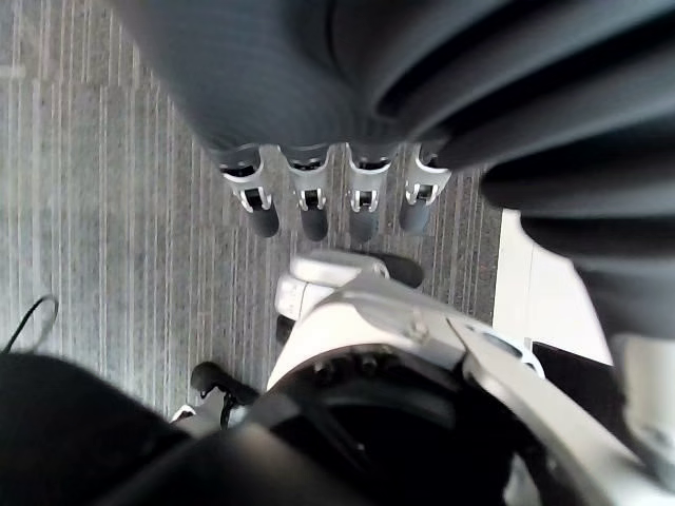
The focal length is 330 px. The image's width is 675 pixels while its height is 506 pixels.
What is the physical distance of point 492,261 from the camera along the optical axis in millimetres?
666

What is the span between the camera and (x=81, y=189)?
0.557m

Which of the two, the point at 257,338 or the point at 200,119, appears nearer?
the point at 200,119

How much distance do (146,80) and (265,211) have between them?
56.3cm

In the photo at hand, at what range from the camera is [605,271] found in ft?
0.194

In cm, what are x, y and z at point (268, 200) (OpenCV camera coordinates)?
(-3.4, -3.1, 14.5)

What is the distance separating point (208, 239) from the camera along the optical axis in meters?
0.595

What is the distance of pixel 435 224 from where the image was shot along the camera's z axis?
0.636 meters

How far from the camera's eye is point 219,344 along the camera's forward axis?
2.063 feet

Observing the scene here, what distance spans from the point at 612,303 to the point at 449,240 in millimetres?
606

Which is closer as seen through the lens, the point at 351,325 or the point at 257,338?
the point at 351,325

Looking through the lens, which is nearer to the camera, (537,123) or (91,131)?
(537,123)

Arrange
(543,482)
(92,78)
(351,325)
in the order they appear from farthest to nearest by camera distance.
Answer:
(92,78) → (351,325) → (543,482)

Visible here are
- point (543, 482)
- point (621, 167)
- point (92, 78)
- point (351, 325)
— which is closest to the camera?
point (621, 167)

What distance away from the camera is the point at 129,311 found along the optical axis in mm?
601

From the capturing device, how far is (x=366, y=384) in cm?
10.2

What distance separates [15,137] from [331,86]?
72.7cm

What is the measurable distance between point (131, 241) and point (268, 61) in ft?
2.066

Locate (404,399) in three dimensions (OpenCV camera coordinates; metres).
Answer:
(0.017, 0.037, 0.096)

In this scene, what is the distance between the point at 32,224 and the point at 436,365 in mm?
730

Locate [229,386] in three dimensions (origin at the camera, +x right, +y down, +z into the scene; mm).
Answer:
(-223, 221, 636)

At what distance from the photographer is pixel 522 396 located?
0.267ft

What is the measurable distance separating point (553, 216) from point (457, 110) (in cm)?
2.8
